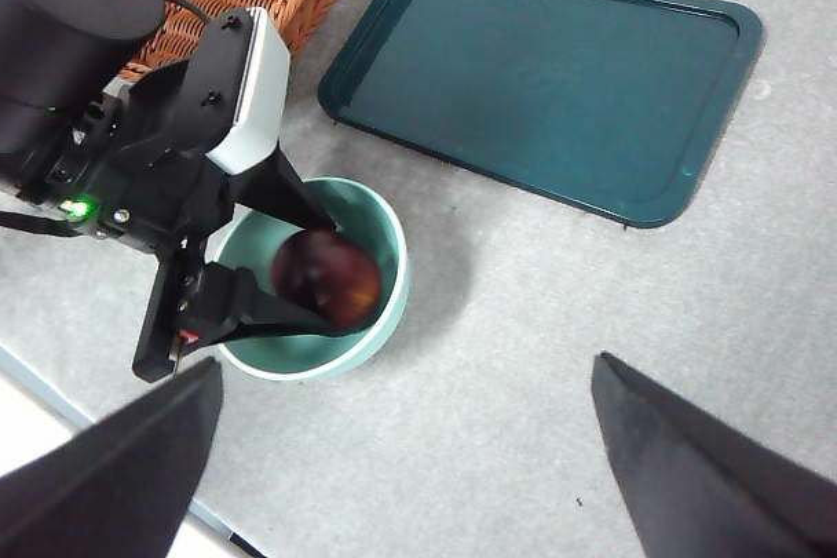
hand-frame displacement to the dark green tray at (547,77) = 0.092 m right, then 0.014 m up, then 0.316 m forward
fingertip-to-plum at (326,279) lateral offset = 0.043 m left
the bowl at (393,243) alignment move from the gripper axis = 0.008 m left, then 0.060 m down
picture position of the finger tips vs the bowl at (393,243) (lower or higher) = lower
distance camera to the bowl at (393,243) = 0.340 m
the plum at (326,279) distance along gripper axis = 0.193 m
